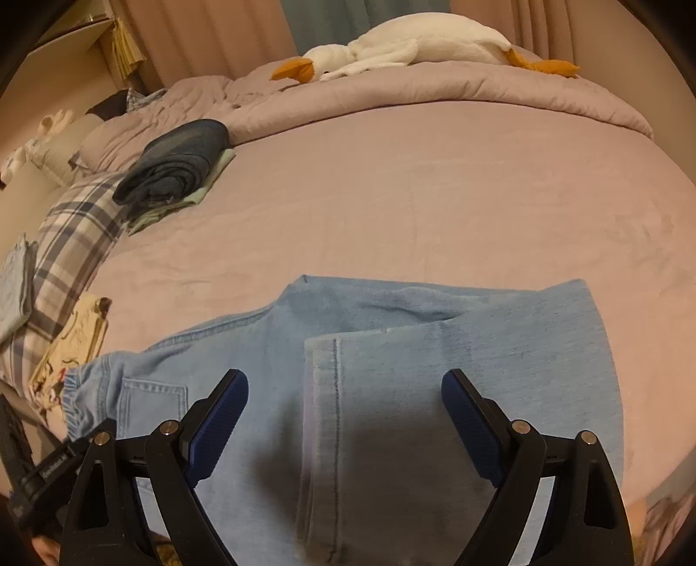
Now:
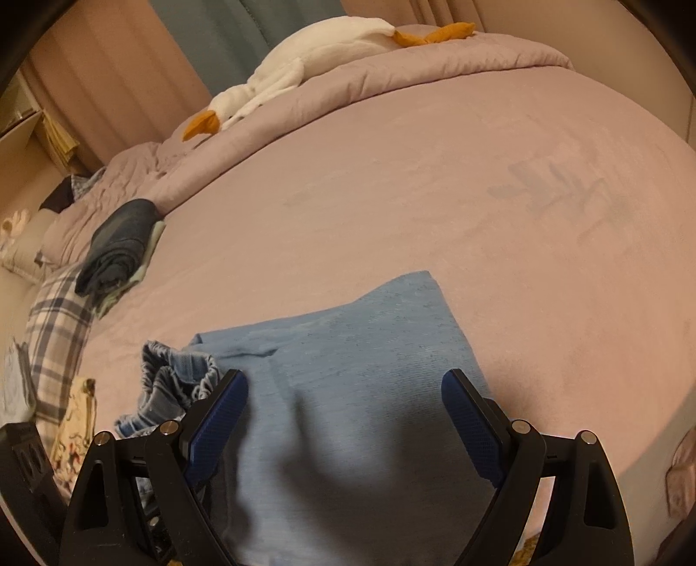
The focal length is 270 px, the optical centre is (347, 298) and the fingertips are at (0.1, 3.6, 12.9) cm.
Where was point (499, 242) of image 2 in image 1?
[613, 276]
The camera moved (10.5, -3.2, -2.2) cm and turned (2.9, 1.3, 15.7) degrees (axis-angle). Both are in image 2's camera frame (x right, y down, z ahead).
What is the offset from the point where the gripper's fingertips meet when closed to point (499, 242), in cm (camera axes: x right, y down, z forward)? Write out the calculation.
Same point in image 1: (613, 276)
Lens distortion: too large to triangulate
Estimated depth ≈ 17.7 cm
Right of the camera ≈ 11.5 cm
Down from the camera ≈ -4.2 cm
From the fingertips = (right, down, depth) - fingertips = (11.5, -4.2, 17.7) - (0.1, 3.6, 12.9) = (11.4, -7.8, 4.8) cm
Between the fingers? no
